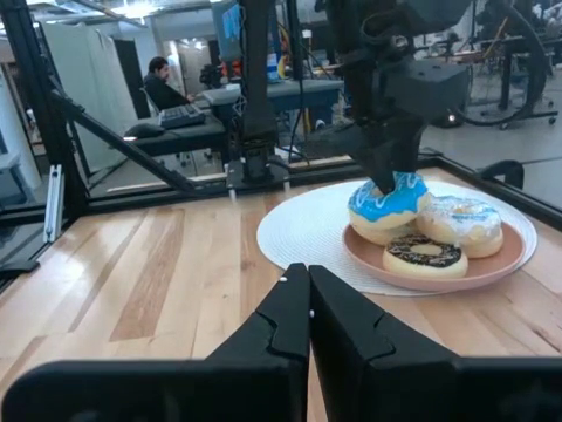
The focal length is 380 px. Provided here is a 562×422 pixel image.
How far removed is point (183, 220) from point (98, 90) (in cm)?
330.4

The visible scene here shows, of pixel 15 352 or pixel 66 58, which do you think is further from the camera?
pixel 66 58

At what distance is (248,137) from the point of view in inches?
28.18

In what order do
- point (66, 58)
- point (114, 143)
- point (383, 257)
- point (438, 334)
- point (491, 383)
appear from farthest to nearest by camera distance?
1. point (66, 58)
2. point (114, 143)
3. point (383, 257)
4. point (438, 334)
5. point (491, 383)

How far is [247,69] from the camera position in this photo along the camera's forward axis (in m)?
0.629

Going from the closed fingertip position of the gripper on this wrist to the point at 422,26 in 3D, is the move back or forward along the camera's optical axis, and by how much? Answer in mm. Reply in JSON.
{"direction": "forward", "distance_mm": 183}

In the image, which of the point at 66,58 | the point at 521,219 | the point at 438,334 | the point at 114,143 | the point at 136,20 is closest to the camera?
the point at 438,334

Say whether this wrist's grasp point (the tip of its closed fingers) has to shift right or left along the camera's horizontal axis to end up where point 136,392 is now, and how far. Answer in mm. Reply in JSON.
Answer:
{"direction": "left", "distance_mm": 21}

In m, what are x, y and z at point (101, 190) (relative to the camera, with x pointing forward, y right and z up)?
(0.827, -0.397, 0.045)

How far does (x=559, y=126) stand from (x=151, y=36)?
393.3 centimetres

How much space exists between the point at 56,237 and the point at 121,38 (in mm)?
3436

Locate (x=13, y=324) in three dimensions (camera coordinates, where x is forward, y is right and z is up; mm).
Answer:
(417, -303, -128)

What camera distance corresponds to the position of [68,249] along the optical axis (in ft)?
1.943

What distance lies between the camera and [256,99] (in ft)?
2.191

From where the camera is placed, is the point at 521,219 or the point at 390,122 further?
the point at 521,219

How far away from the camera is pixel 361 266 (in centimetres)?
41.2

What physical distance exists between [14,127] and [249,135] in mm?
2493

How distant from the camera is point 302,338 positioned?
0.216 feet

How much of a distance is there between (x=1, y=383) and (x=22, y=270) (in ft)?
0.796

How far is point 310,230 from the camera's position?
0.553 metres

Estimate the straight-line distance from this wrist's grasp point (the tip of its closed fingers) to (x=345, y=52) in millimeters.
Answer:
301

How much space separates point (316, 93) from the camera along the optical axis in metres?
1.304

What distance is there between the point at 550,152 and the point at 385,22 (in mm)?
3401

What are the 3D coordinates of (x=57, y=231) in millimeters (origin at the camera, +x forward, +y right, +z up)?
(647, -388, -36)

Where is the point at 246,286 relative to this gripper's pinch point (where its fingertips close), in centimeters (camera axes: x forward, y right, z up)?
(33.1, -4.8, -6.8)

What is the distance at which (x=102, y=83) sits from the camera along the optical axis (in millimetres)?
3421
